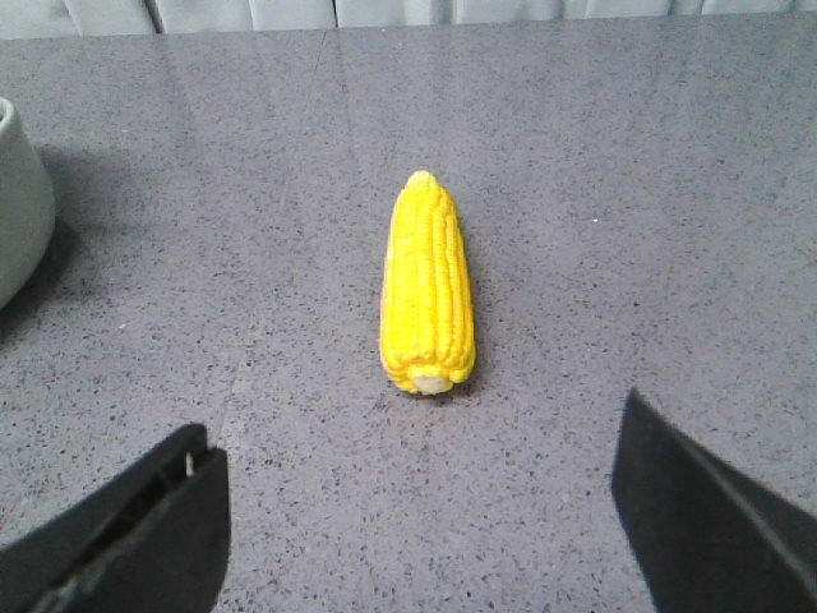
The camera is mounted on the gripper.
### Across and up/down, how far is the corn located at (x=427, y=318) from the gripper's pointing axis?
Shift 7 millimeters to the right and 57 millimeters down.

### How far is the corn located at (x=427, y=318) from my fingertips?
About 210 millimeters from the corn located at (x=427, y=318).

